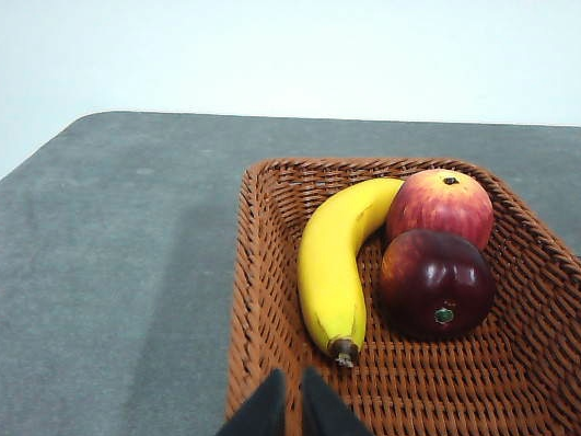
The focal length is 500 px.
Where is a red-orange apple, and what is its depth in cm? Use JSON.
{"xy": [441, 204], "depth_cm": 31.7}
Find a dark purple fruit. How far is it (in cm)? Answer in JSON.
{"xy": [436, 280], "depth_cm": 26.9}
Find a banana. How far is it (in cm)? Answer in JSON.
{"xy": [335, 268], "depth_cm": 29.2}
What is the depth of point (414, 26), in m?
0.642
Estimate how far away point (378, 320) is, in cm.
31.1
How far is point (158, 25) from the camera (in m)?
0.632
